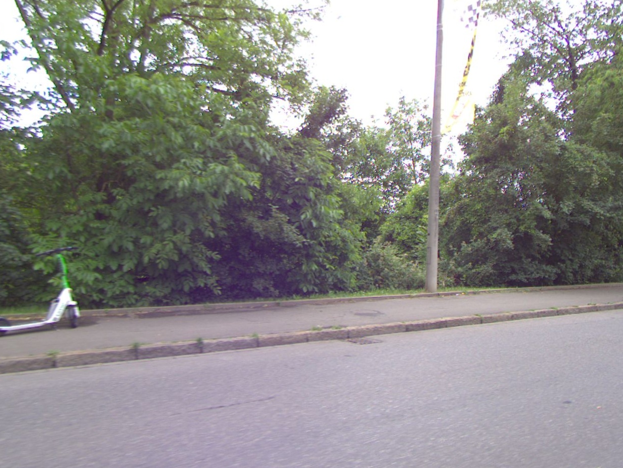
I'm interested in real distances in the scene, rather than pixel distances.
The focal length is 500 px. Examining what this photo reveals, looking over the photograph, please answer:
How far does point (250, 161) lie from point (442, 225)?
7744 mm

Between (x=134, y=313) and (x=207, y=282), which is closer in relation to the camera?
(x=134, y=313)

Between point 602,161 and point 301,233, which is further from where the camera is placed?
point 602,161

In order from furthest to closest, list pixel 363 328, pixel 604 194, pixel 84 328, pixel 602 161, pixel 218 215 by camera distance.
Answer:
pixel 602 161 → pixel 604 194 → pixel 218 215 → pixel 363 328 → pixel 84 328

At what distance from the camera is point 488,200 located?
54.4 feet

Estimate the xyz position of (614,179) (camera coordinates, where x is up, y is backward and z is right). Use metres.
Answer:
(2.03, -19.81, 11.72)

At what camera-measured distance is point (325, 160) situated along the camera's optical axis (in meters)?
12.0

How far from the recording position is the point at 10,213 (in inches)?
327

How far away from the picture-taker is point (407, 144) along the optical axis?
29.1 metres

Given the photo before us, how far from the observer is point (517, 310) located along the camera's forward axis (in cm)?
1082

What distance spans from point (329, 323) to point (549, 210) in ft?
35.4

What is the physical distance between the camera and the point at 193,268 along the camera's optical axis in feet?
34.8

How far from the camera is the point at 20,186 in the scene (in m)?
9.33

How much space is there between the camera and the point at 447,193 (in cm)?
2026

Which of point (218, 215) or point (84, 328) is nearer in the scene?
point (84, 328)

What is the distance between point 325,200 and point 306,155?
1031mm

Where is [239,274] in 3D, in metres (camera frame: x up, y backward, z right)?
(-0.89, -11.16, -1.62)

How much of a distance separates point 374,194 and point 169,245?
21.3 ft

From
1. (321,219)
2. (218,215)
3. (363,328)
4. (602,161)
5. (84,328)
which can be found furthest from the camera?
(602,161)

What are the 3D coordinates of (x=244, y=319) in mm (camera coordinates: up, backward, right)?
(-1363, -8176, -1129)

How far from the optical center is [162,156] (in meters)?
9.05

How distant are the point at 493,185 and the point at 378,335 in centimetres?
1078

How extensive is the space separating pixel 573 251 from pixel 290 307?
40.6 feet
